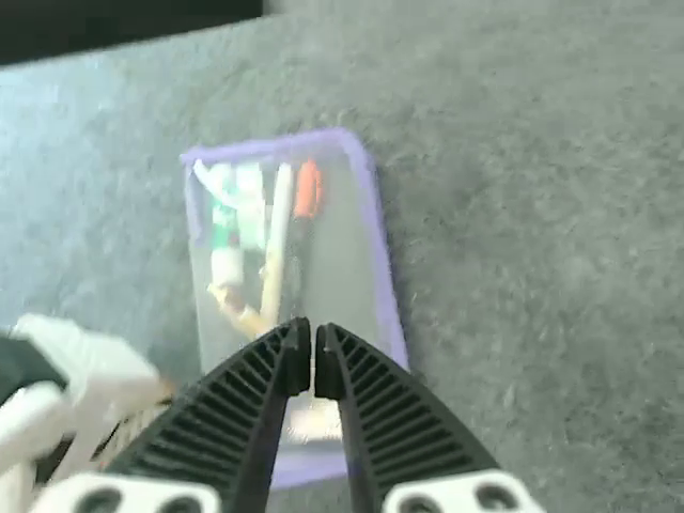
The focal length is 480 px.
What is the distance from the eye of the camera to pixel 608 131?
0.32 meters

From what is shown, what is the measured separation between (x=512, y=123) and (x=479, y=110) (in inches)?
0.94

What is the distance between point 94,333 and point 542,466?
28.9cm

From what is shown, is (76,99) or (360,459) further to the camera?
(76,99)

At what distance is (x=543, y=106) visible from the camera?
0.33 meters

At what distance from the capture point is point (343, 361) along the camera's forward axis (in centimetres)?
11.2

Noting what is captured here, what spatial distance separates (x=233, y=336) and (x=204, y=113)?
0.547 feet

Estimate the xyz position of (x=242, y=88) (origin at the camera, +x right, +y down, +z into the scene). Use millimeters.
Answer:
(-83, -125, 359)

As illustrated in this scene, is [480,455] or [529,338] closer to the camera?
[480,455]

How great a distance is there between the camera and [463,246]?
0.31 metres

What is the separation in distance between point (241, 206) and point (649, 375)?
272 millimetres

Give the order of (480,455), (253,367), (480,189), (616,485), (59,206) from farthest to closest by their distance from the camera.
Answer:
(59,206) > (480,189) > (616,485) > (253,367) > (480,455)

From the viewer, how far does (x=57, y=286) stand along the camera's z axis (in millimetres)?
334

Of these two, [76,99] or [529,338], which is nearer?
[529,338]

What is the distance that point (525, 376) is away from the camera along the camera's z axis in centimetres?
28.2

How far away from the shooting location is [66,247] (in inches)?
13.42

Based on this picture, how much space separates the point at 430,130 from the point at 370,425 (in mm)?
269

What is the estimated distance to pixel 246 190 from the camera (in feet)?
1.10

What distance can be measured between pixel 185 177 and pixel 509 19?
257mm

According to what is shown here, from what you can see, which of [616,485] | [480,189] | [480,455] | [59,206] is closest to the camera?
[480,455]

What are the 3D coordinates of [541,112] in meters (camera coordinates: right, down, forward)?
(0.126, -0.097, 0.324)

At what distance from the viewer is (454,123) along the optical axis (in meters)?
0.33

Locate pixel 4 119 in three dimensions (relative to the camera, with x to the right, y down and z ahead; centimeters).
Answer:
(-27.4, -10.9, 37.8)
